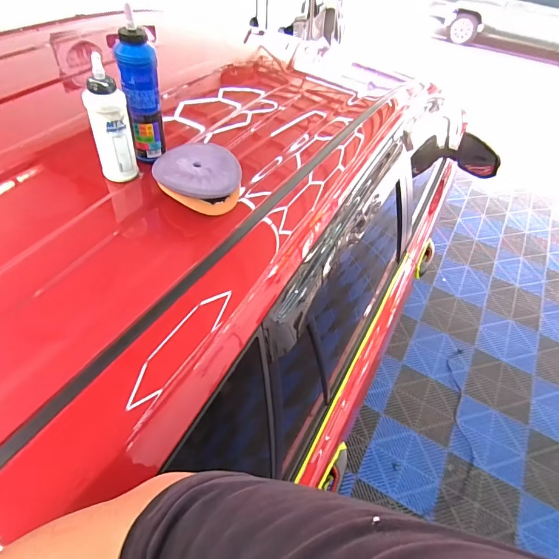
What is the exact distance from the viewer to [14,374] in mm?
457

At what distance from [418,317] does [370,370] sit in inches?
68.86

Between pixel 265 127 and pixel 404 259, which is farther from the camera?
pixel 265 127

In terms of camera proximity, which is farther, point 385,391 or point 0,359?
point 385,391

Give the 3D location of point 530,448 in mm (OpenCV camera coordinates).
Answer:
(1503, 1012, 2267)

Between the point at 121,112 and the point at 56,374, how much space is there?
0.404 metres

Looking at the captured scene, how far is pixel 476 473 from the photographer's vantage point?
6.831 ft

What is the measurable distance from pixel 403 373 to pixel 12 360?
7.923ft

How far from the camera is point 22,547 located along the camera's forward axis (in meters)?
0.224

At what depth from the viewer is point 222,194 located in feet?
2.072

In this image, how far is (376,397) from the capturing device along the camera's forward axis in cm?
235.0

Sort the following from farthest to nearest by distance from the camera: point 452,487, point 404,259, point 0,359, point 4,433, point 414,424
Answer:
point 414,424, point 452,487, point 404,259, point 0,359, point 4,433

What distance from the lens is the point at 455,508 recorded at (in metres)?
2.000

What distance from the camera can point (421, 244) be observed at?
5.344 ft

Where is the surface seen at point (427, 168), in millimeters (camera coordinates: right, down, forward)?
(798, -596, 2036)

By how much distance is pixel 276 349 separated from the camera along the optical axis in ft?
2.079

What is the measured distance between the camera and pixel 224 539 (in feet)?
0.611

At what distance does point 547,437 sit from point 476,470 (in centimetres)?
58.3

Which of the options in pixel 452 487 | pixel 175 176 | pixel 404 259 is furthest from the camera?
pixel 452 487

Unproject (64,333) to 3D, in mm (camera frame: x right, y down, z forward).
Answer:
(-288, 73, 506)

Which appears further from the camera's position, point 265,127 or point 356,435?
point 265,127

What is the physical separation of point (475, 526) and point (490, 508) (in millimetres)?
123

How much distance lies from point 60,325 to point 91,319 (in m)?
0.038
